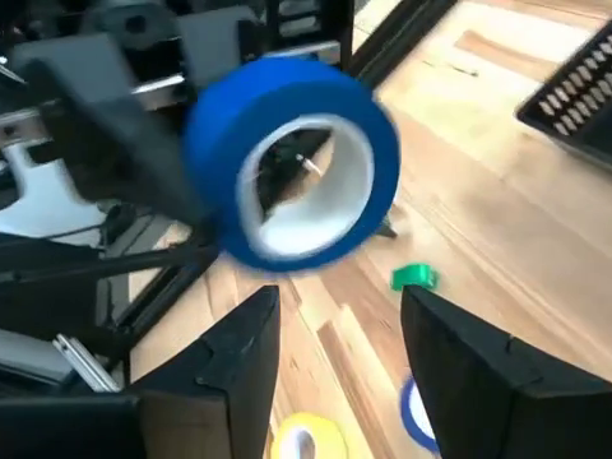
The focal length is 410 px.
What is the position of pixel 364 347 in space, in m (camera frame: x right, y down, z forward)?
(0.052, 0.107, 0.373)

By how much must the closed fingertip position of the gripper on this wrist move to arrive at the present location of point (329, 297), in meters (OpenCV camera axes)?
(0.014, 0.052, 0.320)

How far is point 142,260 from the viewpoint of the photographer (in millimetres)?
575

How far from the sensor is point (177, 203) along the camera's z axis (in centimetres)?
11.6

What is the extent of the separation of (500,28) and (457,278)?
0.281 meters

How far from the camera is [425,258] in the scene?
14.66 inches

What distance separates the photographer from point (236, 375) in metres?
0.064

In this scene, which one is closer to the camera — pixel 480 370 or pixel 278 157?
pixel 480 370

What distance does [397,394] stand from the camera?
0.332 meters

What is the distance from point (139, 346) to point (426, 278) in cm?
50.3

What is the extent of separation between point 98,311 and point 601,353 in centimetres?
64.6

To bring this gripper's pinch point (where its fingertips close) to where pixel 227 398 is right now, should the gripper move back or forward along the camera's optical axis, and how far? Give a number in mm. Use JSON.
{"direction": "back", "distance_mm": 49}

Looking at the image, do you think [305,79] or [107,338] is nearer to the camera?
[305,79]

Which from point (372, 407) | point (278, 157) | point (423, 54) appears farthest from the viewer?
point (278, 157)

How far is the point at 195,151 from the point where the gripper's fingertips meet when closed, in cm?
5.7

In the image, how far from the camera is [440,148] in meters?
0.417

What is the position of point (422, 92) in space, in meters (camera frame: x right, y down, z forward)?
(0.134, -0.157, 0.473)

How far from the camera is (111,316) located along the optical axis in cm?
67.1

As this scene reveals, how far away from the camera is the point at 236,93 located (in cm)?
10.9

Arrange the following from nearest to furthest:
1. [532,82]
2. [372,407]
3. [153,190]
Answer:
[153,190] < [372,407] < [532,82]

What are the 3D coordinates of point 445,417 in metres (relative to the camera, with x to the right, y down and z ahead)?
(0.027, 0.037, 0.081)

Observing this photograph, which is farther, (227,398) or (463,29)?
(463,29)

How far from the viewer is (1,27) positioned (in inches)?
5.58

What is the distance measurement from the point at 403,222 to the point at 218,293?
11.38 inches

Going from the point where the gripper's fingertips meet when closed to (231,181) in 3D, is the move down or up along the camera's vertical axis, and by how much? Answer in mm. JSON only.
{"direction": "up", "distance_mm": 31}

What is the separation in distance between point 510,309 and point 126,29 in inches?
11.64

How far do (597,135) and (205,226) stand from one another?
33.0 cm
